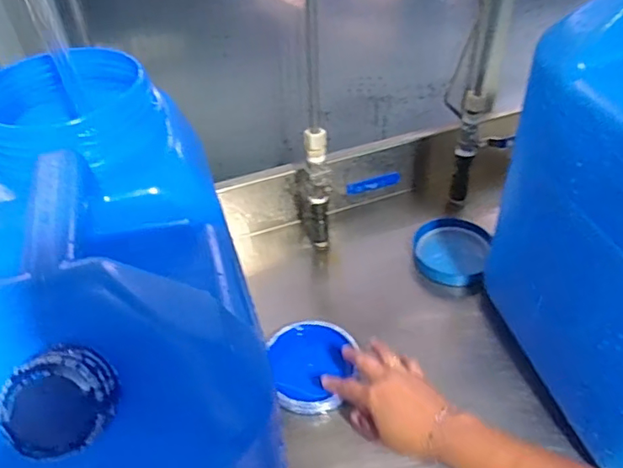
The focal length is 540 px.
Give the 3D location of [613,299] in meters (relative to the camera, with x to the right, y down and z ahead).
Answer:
(0.263, 0.057, 0.474)

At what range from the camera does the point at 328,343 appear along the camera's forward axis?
2.286 ft

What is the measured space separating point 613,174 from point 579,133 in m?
0.055

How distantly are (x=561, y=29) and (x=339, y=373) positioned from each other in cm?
45.2

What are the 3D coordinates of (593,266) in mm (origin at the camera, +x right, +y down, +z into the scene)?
(253, 29, 490)

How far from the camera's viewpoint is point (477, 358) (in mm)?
734

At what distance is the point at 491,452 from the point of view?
17.97 inches

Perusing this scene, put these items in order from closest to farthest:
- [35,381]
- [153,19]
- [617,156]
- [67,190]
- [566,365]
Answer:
[35,381] → [67,190] → [617,156] → [566,365] → [153,19]

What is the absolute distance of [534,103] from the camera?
55.1 centimetres

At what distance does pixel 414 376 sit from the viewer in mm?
578

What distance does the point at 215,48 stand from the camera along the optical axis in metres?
0.818

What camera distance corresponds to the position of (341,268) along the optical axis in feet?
3.001

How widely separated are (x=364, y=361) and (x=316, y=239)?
0.997 feet

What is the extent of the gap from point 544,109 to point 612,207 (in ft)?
0.418

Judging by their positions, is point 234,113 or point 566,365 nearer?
point 566,365

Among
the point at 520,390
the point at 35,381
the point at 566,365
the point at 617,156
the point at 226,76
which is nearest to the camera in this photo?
the point at 35,381

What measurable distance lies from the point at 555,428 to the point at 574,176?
0.306 metres

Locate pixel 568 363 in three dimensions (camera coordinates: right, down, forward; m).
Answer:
(0.265, 0.133, 0.561)

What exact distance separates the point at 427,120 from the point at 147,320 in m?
0.837

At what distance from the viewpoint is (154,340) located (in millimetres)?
237

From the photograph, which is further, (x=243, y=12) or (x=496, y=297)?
(x=243, y=12)

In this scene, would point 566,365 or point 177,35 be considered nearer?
point 566,365

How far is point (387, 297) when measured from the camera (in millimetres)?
876
